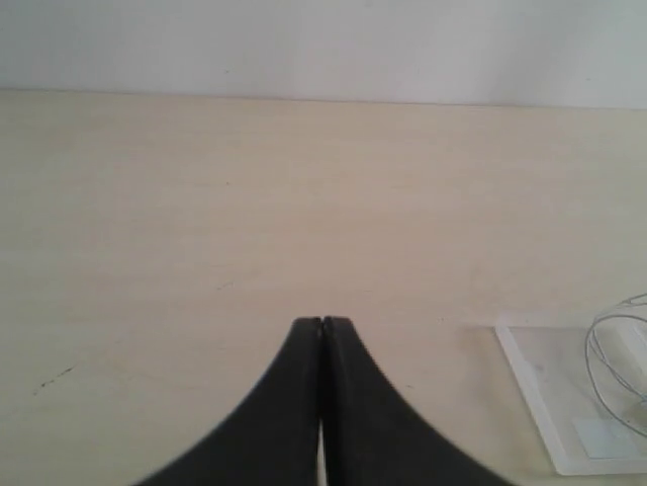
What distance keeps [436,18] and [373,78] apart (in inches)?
4.08

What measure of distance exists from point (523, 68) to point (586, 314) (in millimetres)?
407

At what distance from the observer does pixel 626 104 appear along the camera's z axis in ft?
2.386

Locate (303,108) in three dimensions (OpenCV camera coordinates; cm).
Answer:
(-2.4, -14.6, 65.1)

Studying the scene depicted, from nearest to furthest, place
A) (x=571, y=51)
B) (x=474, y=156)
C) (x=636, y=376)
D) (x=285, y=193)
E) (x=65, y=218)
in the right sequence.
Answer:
(x=636, y=376)
(x=65, y=218)
(x=285, y=193)
(x=474, y=156)
(x=571, y=51)

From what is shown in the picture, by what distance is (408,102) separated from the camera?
26.97 inches

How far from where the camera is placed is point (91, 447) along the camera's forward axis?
0.275m

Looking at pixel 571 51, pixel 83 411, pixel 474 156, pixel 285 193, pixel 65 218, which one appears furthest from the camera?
pixel 571 51

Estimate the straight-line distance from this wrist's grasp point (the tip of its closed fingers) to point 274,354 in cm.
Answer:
22.2

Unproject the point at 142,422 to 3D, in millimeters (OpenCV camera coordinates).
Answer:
(-103, 116, 288)

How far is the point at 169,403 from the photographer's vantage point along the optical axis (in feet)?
0.981

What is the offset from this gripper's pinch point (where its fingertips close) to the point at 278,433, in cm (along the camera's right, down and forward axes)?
(-0.8, -0.2, -4.9)

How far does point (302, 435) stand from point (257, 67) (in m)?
0.613

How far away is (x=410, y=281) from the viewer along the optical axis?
39.9 centimetres

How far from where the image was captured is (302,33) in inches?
24.21

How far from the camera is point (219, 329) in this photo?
1.133 feet

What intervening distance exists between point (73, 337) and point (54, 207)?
0.158 metres

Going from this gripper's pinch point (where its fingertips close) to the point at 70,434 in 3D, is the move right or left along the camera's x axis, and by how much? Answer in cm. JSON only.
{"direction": "left", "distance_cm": 14.2}

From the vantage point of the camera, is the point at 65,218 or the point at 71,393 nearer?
the point at 71,393

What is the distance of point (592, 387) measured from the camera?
1.086 feet

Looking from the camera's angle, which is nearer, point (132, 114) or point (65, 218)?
point (65, 218)

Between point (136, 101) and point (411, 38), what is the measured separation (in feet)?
1.164

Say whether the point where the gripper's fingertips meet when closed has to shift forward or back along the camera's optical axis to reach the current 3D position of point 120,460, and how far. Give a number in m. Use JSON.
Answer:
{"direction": "forward", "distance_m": 0.151}

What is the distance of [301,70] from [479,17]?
0.761 feet

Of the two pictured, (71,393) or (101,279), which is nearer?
(71,393)

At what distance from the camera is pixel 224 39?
0.609 meters

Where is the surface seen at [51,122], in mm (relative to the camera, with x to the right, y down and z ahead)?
(-305, -110, 565)
